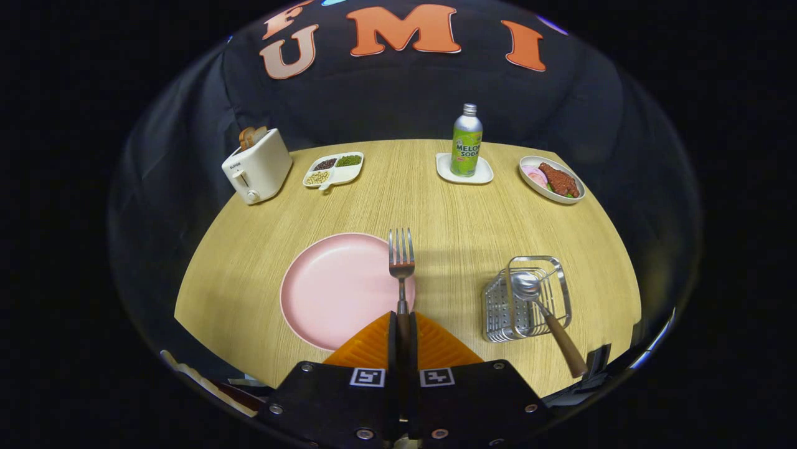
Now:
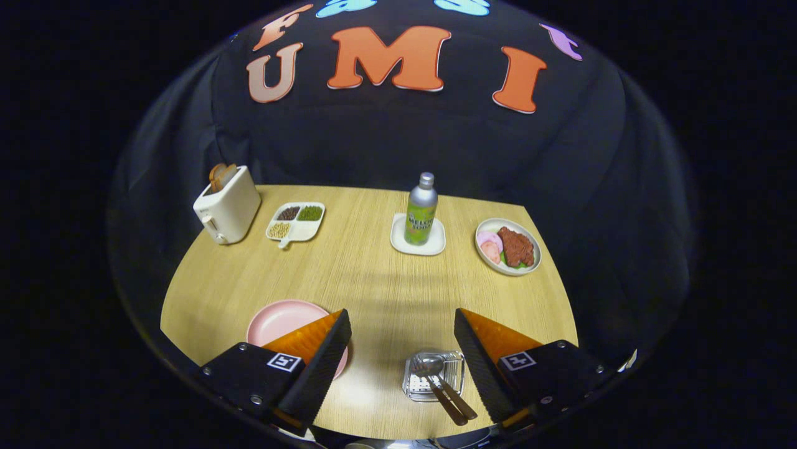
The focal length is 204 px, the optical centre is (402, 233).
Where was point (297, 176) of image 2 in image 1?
[327, 140]
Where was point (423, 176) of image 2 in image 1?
[466, 104]
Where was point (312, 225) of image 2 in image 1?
[352, 169]
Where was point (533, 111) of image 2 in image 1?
[544, 69]
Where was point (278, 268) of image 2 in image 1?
[320, 211]
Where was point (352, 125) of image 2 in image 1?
[378, 83]
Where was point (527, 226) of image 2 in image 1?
[563, 165]
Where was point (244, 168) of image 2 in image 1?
[274, 130]
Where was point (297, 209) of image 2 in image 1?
[334, 160]
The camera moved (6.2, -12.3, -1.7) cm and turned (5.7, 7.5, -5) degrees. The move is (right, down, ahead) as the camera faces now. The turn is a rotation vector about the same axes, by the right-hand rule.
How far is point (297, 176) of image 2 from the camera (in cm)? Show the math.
Match in image 1: (327, 140)
Lens distortion: too large to triangulate
Depth by eye ≈ 72.6 cm
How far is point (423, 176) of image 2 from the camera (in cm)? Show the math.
Match in image 1: (466, 104)
Lens distortion: too large to triangulate
Depth by eye ≈ 36.6 cm
